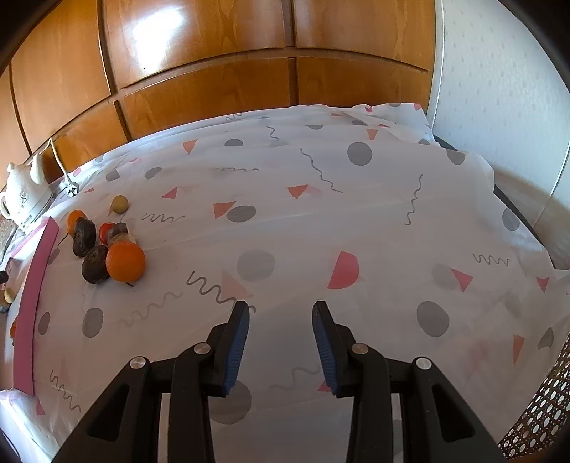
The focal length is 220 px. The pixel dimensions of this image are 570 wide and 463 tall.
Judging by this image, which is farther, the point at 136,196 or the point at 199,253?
the point at 136,196

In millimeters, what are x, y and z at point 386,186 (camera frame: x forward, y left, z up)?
(232, -127, 75)

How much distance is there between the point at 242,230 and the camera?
0.203 metres

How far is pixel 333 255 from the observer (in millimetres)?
177

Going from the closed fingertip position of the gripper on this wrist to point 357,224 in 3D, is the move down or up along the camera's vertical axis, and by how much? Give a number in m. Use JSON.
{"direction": "up", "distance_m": 0.060}

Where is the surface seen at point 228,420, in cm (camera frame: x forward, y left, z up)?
(9.8, 3.0, -10.1)

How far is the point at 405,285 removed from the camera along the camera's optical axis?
0.500ft

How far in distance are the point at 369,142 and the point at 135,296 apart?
12.09 inches

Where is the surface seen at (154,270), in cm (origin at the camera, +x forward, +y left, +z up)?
(17.9, 11.6, -2.0)

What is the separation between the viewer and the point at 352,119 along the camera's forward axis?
37.0cm

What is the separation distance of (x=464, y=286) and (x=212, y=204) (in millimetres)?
271

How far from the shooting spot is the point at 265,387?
0.113 meters

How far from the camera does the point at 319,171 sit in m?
0.260

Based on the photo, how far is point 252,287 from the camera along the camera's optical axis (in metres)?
0.163

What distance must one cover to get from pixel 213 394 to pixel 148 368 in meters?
0.026

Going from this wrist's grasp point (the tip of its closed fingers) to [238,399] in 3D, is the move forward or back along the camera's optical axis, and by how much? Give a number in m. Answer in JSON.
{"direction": "back", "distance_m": 0.021}

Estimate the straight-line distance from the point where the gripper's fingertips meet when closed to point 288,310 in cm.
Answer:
2.0

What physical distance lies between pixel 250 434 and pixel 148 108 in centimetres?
55.5

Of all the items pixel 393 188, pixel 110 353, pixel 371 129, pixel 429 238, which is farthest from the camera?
pixel 371 129

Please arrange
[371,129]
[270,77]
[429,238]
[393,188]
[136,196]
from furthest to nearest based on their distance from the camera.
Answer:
1. [270,77]
2. [371,129]
3. [136,196]
4. [393,188]
5. [429,238]

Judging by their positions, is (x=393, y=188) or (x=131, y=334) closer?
(x=131, y=334)

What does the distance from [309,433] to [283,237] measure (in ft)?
0.508

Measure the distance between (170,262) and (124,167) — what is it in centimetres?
26.1

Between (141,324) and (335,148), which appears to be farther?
(335,148)

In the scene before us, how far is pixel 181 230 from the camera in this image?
0.211 metres

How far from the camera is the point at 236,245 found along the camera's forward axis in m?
0.192

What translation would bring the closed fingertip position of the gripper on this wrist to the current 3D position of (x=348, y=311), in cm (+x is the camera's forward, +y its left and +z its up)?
(1.4, -4.6, -0.7)
